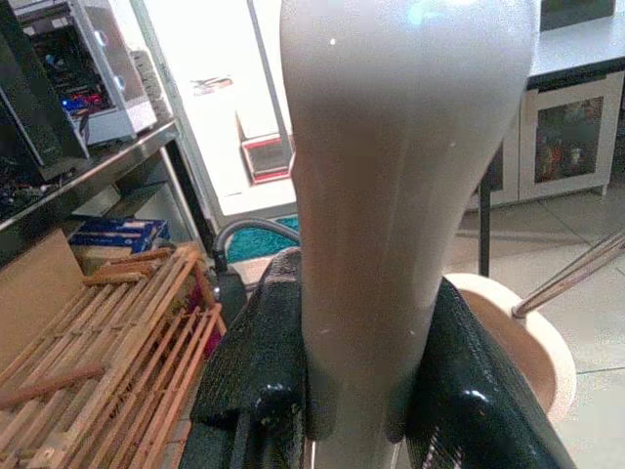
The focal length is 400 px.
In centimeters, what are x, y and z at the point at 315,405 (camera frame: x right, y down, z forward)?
(0.0, 3.0, 6.9)

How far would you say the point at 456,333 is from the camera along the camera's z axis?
6.2 cm

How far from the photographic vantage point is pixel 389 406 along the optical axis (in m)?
0.07

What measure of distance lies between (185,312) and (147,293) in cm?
22.3

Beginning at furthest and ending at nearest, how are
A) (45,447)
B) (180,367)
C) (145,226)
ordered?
1. (145,226)
2. (180,367)
3. (45,447)

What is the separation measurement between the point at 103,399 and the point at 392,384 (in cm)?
73.0

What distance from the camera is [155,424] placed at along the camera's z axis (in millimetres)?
782

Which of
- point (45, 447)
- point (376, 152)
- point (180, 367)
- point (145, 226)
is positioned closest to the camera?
point (376, 152)

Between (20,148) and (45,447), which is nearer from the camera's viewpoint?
(45,447)

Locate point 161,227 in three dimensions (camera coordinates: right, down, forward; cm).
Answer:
(-48.5, -2.2, 125.8)

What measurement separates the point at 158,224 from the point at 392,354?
1302mm

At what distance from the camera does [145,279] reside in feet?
3.11

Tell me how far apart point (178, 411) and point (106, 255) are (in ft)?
1.66

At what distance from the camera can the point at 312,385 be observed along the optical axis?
0.220 feet

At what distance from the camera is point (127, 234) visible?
3.907 ft

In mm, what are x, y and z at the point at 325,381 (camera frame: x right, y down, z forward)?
(2, 24, 65)

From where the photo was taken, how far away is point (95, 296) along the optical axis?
983mm

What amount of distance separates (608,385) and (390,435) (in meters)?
1.12

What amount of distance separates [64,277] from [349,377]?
111.1 cm

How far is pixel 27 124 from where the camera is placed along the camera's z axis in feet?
3.09

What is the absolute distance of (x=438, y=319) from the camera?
6.5cm

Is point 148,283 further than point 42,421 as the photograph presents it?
Yes

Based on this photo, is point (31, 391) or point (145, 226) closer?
point (31, 391)
